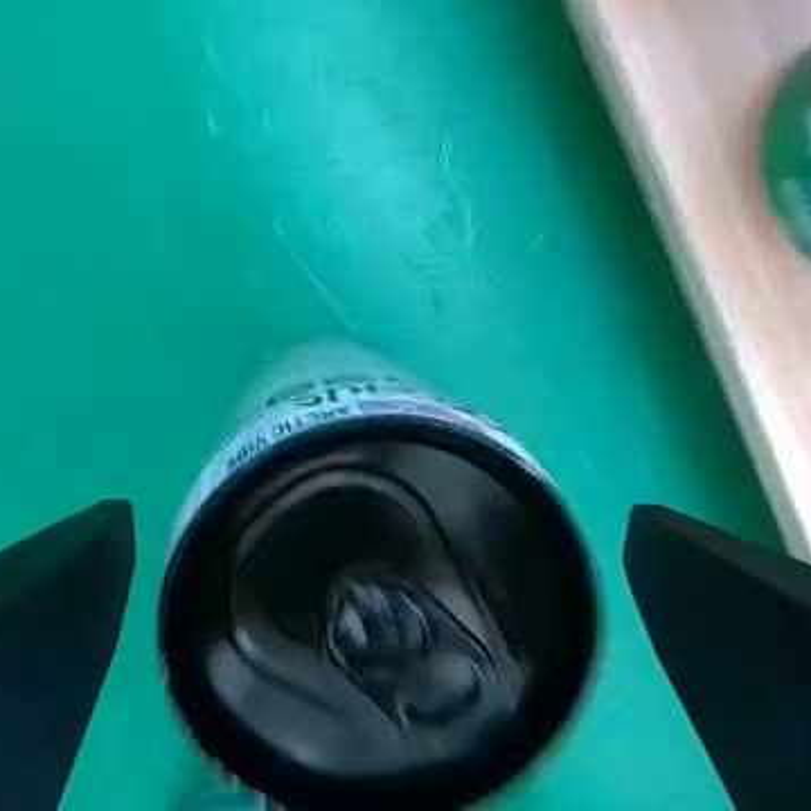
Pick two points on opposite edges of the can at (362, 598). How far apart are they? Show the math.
Physical size ≈ 5.7 cm
Endpoints: (186, 501), (570, 714)
Apparent size = √((570 − 186)² + (714 − 501)²) = 439 px
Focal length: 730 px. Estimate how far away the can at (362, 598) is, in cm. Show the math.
Distance from the camera = focal length × physical size / apparent size = 730 × 5.7 / 439 = 9.5 cm
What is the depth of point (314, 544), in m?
0.091
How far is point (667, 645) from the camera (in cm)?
9.6
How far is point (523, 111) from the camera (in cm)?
23.3
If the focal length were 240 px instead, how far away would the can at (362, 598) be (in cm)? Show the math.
Distance from the camera = focal length × physical size / apparent size = 240 × 5.7 / 439 = 3.1 cm
